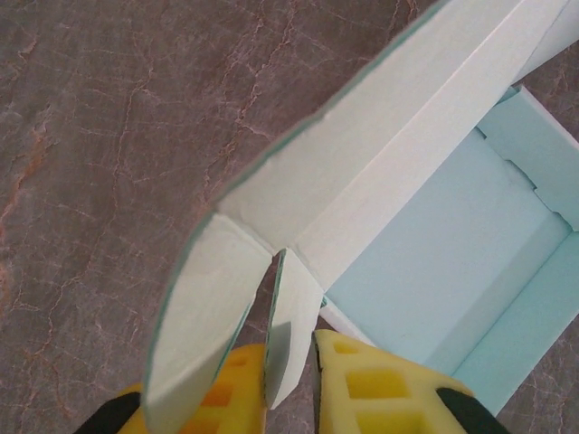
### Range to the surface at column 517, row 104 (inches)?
It's roughly 7.3 in from the lens.

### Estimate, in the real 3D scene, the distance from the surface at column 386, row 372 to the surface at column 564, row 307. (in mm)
roughly 192 mm

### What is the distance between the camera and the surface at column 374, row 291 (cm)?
The camera is 21.2 cm from the surface at column 374, row 291.

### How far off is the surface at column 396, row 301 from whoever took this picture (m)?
Roughly 0.213 m from the viewpoint.

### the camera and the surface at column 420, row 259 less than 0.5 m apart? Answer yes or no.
Yes

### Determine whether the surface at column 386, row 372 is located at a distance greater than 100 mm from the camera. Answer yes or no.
No

